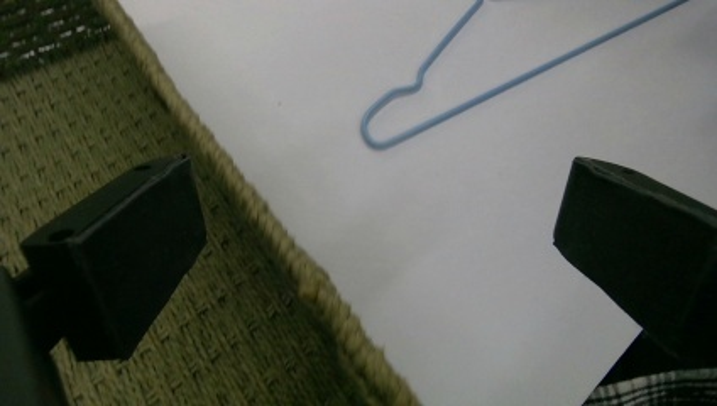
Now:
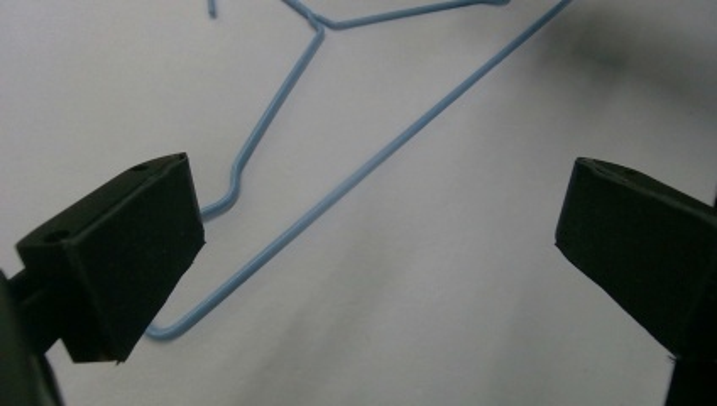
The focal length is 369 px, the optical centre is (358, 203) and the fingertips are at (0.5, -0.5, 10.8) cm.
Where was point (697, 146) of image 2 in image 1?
out of view
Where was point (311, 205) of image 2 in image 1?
[468, 99]
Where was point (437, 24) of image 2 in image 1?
[569, 3]
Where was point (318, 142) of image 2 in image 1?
[475, 65]
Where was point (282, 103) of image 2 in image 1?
[452, 38]
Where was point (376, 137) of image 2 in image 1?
[515, 69]
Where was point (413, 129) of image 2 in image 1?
[542, 68]
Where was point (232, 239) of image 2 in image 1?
[417, 107]
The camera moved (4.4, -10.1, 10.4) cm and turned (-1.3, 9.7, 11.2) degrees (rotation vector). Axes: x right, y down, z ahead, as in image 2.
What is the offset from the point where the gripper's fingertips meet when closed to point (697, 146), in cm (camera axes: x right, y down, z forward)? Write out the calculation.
Match in image 1: out of view, so can't triangulate
Depth ≈ 23.9 cm
Right of the camera ≈ 22.2 cm
Down from the camera ≈ -3.7 cm
From the fingertips = (right, down, depth) − fingertips = (22.2, -3.7, 23.9) − (0.5, -0.5, 10.8) = (21.7, -3.2, 13.1) cm
Is that point where the fingertips would close? no
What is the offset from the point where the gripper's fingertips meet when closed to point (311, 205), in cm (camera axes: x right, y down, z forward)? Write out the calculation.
Match in image 1: (468, 99)
Lens distortion: small
Corrected for the turn = (468, 99) rotated by (1.3, -9.7, -11.2) degrees = (381, 80)
Parallax in y = 80 − 205 = -125 px
Pixels from centre = 80 − 203 = -123 px
Depth = (focal length × move down − pixels from centre × move ahead) / parallax = (369 × (-10.1) − (-123) × 10.4) / (-125) = (-3726.9 − (-1279.2)) / (-125) = -2447.7 / (-125) = 19.6 cm
Right of the camera = (x − centre x) × depth / focal length = (311 − 358) × 19.6 / 369 = -2.5 cm
Down from the camera = (y − centre y) × depth / focal length = (205 − 203) × 19.6 / 369 = 0.1 cm
From the fingertips = (right, down, depth) − fingertips = (-2.5, 0.1, 19.6) − (0.5, -0.5, 10.8) = (-3.0, 0.6, 8.8) cm
Is that point where the fingertips would close? no
